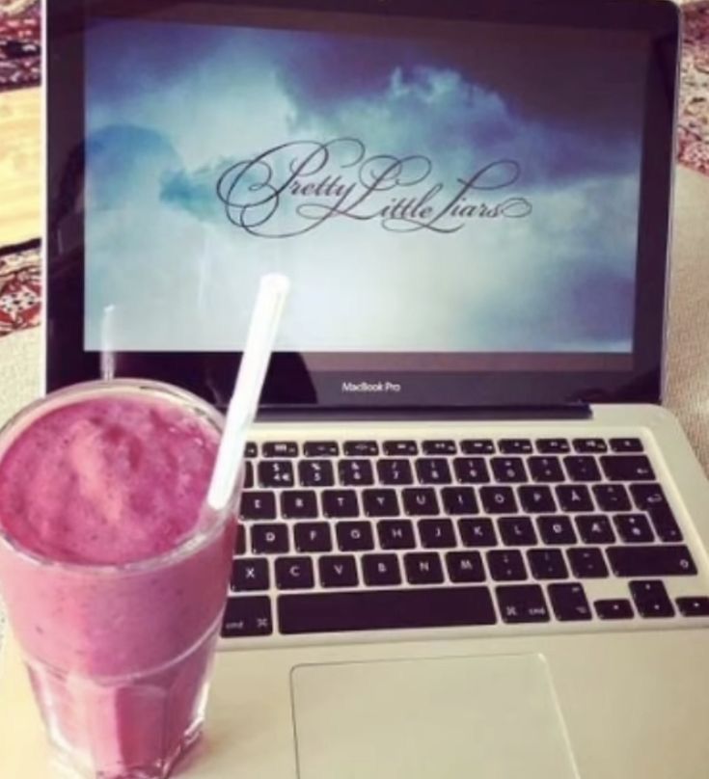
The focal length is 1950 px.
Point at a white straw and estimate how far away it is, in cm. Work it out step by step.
Location: (247, 388)
Edge pixels: (216, 509), (278, 274)
Span in pixels = √((278 - 216)² + (509 - 274)²) = 243 px
Physical span ≈ 9.0 cm
Distance = focal length × physical span / span in pixels = 1950 × 9.0 / 243 = 72.2 cm
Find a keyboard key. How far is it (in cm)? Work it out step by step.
Location: (385, 609)
Edge pixels: (279, 615), (491, 605)
Span in pixels = √((491 - 279)² + (615 - 605)²) = 212 px
Physical span ≈ 9.5 cm
Distance = focal length × physical span / span in pixels = 1950 × 9.5 / 212 = 87.4 cm
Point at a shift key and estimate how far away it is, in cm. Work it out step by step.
Location: (651, 560)
Edge pixels: (608, 558), (694, 562)
Span in pixels = √((694 - 608)² + (562 - 558)²) = 86 px
Physical span ≈ 4.0 cm
Distance = focal length × physical span / span in pixels = 1950 × 4.0 / 86 = 90.7 cm
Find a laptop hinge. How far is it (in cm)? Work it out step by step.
Location: (422, 415)
Edge pixels: (258, 417), (590, 412)
Span in pixels = √((590 - 258)² + (417 - 412)²) = 332 px
Physical span ≈ 16.8 cm
Distance = focal length × physical span / span in pixels = 1950 × 16.8 / 332 = 98.7 cm
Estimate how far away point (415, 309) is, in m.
0.987
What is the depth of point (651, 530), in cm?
92.7
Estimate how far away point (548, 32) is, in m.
0.976
